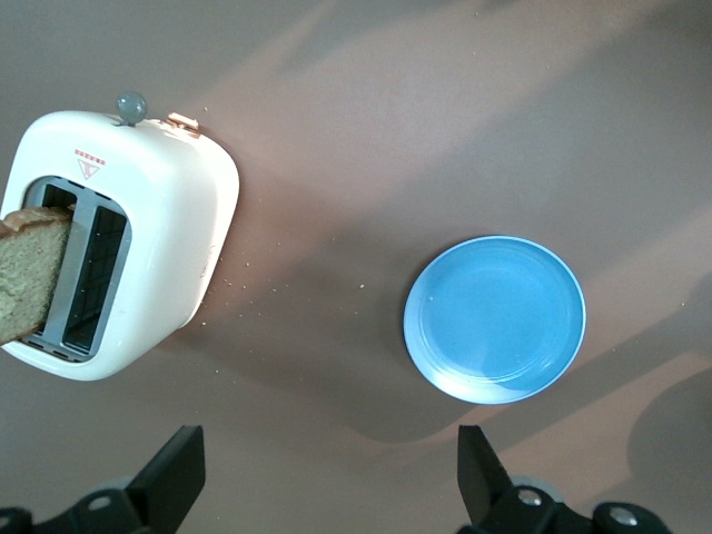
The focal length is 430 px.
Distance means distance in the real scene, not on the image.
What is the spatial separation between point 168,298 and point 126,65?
0.263 m

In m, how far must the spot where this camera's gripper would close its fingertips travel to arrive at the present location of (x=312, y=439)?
0.426

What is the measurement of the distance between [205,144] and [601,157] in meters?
0.411

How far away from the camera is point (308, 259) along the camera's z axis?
0.497 metres

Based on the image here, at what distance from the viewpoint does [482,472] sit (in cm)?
11.8

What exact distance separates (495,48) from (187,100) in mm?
326

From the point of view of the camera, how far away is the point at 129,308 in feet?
1.144

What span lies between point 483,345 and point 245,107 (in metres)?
0.378

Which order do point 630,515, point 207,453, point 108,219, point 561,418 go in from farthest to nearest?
point 207,453
point 561,418
point 108,219
point 630,515

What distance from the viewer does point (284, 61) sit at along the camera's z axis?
0.446m

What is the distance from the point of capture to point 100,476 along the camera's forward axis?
0.589m

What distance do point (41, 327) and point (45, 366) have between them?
0.033 m

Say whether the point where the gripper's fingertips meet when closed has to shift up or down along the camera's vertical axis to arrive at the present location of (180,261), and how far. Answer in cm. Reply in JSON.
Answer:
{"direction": "up", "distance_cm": 7.1}

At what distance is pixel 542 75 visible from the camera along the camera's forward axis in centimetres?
43.7

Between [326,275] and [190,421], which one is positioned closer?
[326,275]

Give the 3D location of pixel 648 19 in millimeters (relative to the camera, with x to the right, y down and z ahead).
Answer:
(283, -248, 420)

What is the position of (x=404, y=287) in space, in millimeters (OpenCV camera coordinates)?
(52, 18, 500)

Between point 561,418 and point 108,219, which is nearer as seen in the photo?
point 108,219

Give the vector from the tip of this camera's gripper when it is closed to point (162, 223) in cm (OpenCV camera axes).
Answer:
(-14.3, -10.0, 17.0)

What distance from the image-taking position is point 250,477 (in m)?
0.577

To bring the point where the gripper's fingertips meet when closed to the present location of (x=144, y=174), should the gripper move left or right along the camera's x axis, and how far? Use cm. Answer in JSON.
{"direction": "left", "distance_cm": 15.1}

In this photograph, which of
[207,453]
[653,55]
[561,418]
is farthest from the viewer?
[207,453]

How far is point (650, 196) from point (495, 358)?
24.4 centimetres

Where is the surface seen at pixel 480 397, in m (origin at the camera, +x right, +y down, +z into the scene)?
(0.143, 0.149, 0.510)

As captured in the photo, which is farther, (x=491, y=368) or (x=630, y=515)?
(x=491, y=368)

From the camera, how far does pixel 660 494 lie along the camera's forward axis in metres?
0.552

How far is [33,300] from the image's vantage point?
0.342 meters
